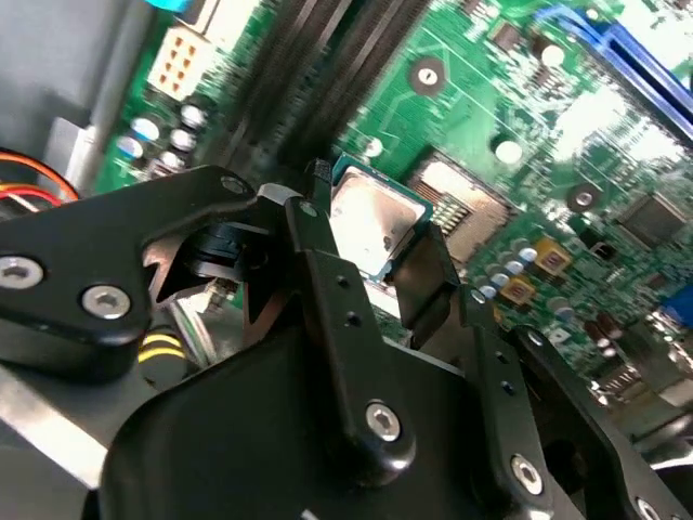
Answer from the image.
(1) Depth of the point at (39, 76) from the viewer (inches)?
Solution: It's about 6.2in away.
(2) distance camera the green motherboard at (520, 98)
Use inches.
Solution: Depth: 5.5in.
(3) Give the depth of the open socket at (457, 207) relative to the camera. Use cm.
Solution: Depth: 16.1cm.
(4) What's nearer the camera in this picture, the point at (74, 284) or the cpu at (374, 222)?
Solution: I'd say the point at (74, 284).
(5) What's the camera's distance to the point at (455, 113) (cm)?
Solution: Estimated at 14.4cm.
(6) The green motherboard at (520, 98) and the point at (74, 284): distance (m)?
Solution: Just about 0.137m.
